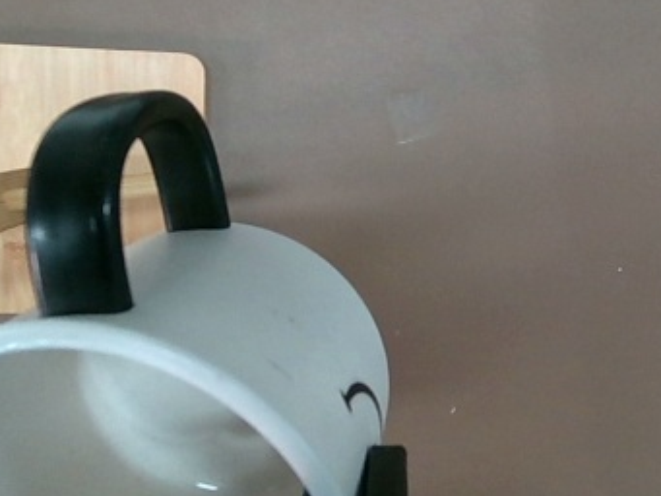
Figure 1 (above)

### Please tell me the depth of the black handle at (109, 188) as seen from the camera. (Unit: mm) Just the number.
133

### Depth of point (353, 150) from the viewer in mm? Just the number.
471

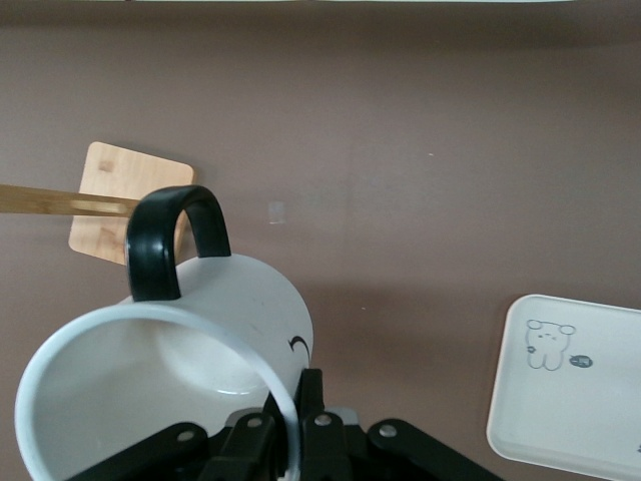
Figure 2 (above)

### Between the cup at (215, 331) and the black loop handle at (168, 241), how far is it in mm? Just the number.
34

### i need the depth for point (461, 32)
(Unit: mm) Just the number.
493

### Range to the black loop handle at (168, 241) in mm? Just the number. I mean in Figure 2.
129

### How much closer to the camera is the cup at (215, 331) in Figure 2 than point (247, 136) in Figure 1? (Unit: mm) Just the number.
343

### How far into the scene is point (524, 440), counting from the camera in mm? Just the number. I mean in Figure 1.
505

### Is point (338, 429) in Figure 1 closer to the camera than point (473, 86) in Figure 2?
Yep.

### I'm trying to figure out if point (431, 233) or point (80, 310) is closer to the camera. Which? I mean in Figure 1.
point (80, 310)

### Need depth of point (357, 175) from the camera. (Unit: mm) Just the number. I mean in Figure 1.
474

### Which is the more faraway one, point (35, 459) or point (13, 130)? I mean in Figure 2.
point (13, 130)

